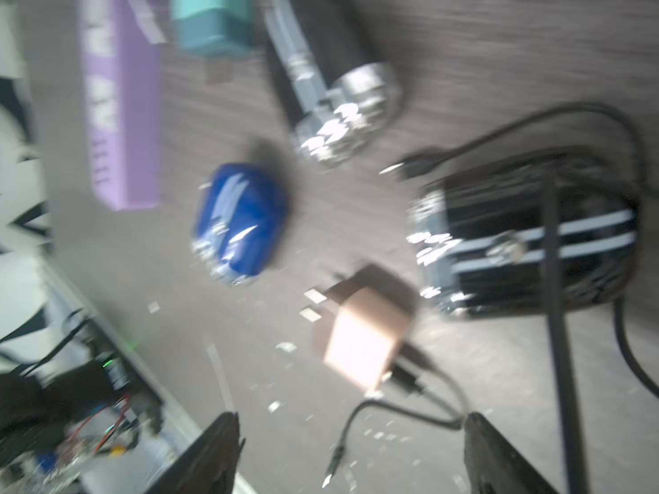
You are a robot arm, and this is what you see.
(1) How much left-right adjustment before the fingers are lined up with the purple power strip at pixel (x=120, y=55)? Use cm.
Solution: 17.4 cm to the left.
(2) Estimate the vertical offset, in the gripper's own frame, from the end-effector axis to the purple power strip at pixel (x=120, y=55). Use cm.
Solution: 11.2 cm up.
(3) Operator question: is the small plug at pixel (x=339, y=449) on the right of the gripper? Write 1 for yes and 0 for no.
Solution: 0
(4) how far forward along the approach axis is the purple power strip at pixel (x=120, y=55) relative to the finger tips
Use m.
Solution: 0.188 m.
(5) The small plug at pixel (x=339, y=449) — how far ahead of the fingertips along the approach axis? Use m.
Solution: 0.072 m.
